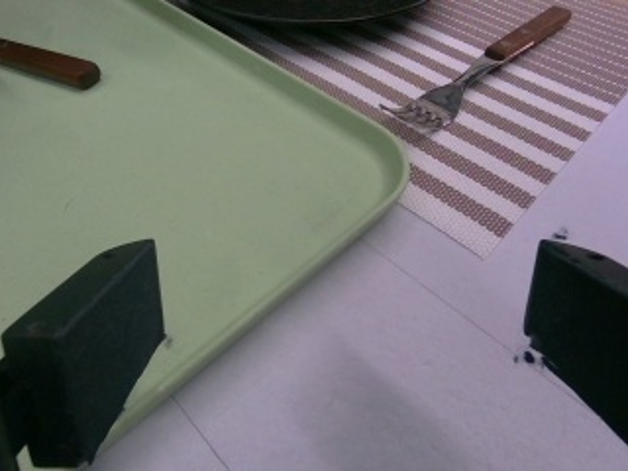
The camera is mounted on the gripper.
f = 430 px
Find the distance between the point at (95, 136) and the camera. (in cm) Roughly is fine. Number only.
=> 21
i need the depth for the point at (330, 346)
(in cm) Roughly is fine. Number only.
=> 15
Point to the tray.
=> (183, 197)
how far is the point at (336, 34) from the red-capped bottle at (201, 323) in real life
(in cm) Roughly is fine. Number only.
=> Red-capped bottle not found
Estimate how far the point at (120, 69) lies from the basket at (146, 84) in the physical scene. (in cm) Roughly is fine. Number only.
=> Not in view
